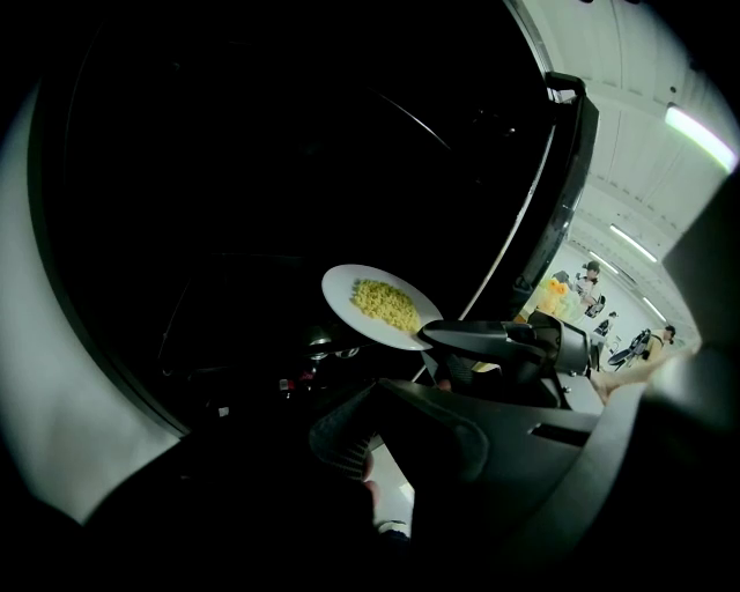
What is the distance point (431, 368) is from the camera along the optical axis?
6.14 inches

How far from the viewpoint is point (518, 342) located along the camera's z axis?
116 millimetres

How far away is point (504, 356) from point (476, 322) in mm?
38

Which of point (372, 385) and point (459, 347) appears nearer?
point (372, 385)

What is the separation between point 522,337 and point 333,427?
0.541 ft

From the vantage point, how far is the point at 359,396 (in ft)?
0.276

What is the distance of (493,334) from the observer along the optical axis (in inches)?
4.90

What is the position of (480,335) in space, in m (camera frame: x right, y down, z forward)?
(0.088, 0.034, 0.128)

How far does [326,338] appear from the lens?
1.178 ft

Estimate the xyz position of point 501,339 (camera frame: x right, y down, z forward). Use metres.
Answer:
(0.104, 0.036, 0.121)

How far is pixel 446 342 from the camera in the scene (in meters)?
0.138

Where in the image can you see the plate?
(380, 304)

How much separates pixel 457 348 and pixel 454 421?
0.088 meters

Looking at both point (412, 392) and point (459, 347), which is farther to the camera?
point (459, 347)

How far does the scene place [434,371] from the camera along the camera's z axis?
15.5 centimetres

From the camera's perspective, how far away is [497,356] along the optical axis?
11.9 cm

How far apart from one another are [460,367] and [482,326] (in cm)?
4.5
